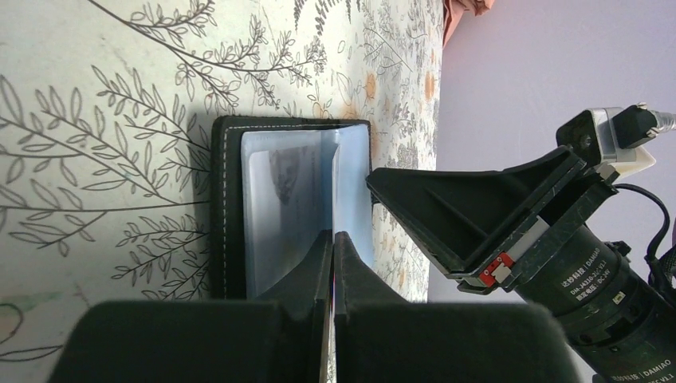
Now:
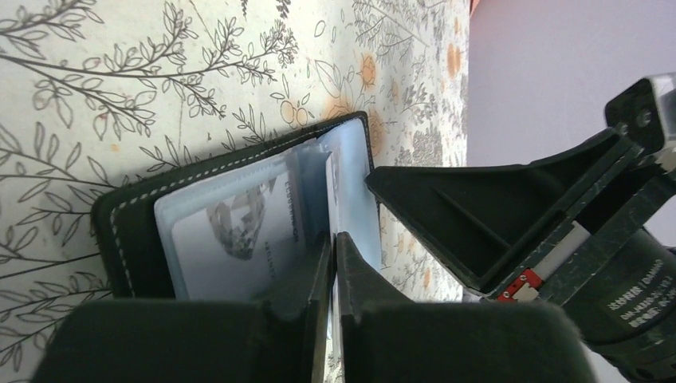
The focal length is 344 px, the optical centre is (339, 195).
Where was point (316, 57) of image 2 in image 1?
[337, 70]
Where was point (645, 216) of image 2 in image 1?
[588, 213]
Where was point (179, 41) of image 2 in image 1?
[257, 45]
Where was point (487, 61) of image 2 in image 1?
[455, 90]
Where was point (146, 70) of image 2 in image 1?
[236, 64]
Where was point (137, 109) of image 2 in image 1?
[229, 93]
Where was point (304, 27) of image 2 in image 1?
[331, 44]
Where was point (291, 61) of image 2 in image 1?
[322, 71]
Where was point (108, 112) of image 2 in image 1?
[213, 93]
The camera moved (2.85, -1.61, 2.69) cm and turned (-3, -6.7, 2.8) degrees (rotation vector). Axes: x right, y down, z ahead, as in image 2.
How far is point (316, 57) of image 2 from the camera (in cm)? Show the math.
Match in image 1: (337, 70)
Lens distortion: small
Without the rotation = (337, 70) rotated by (3, 6.7, -2.8) degrees = (371, 48)
Shift in x = 371 - 316 = 55 px
Pixels from centre = 371 - 339 = 32 px
Depth = (focal length · move right - pixels from centre · move ahead) / shift = (344 · 2.85 - 32 · 2.69) / 55 = (980.4 - 86.08) / 55 = 894.32 / 55 = 16.3 cm
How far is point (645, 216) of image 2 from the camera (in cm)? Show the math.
Match in image 1: (588, 213)
Lens distortion: small
Without the rotation = (588, 213) rotated by (3, 6.7, -2.8) degrees = (655, 181)
Shift in y = 181 - 216 = -35 px
Pixels from centre = 181 - 195 = -14 px
Depth = (focal length · move down - pixels from centre · move ahead) / shift = (344 · (-1.61) - (-14) · 2.69) / (-35) = (-553.84 - (-37.66)) / (-35) = -516.18 / (-35) = 14.7 cm
